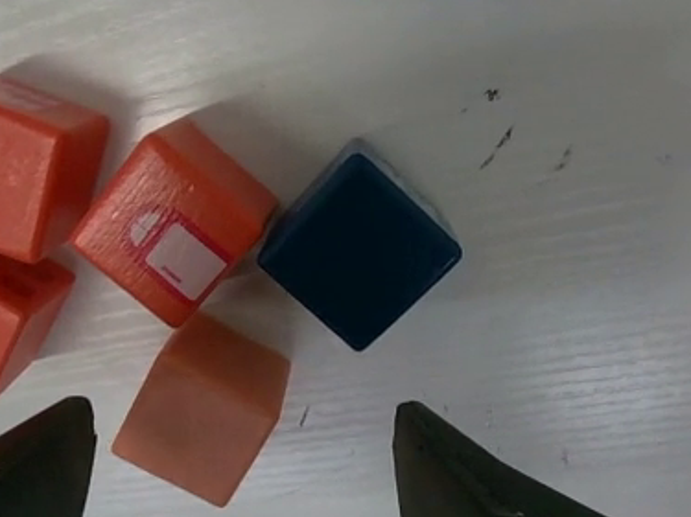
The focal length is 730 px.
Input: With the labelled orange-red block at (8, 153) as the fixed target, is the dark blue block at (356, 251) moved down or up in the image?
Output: Up.
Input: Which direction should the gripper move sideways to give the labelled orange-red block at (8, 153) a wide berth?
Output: Right.
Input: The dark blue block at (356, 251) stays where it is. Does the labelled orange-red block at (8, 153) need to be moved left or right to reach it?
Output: Right.
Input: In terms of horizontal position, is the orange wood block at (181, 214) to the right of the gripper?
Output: No.
